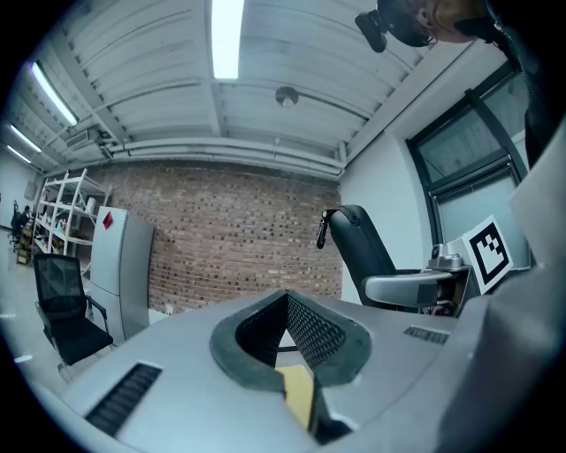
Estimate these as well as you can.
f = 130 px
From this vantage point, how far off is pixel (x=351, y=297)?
58.1 inches

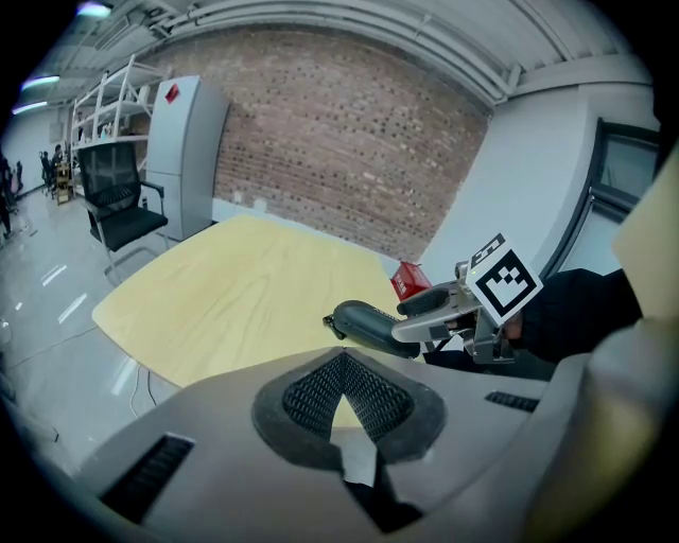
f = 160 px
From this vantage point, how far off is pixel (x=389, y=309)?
15.0 inches

